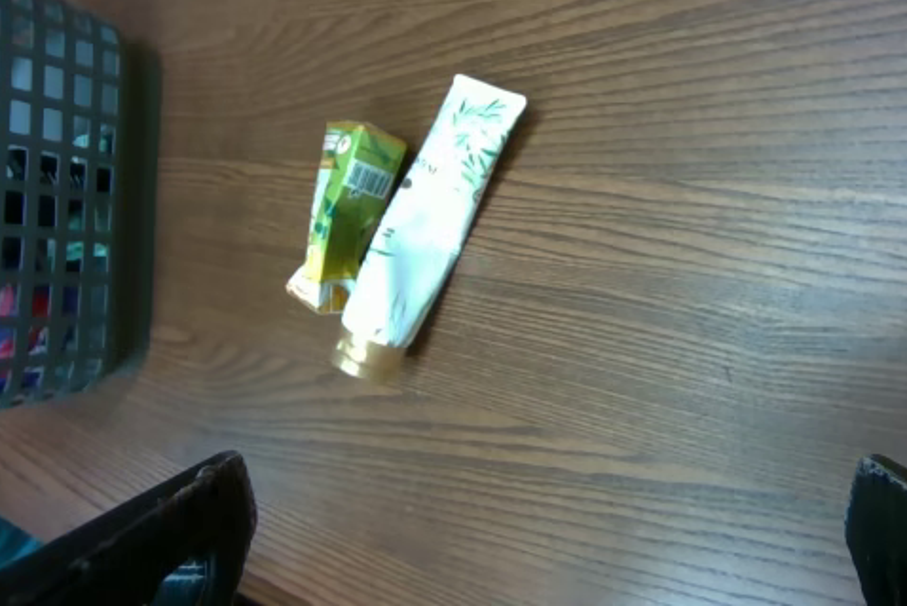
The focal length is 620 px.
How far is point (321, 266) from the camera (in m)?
0.412
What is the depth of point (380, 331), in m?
0.401
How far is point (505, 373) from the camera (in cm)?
41.2
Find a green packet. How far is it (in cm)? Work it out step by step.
Pixel: (365, 151)
Edge pixels: (322, 311), (369, 123)
Size in the image = √((369 - 322)² + (311 - 123)²) = 194 px
True size ≈ 13.3 cm
Depth = focal length · true size / size in the image = 620 · 13.3 / 194 = 42.5 cm
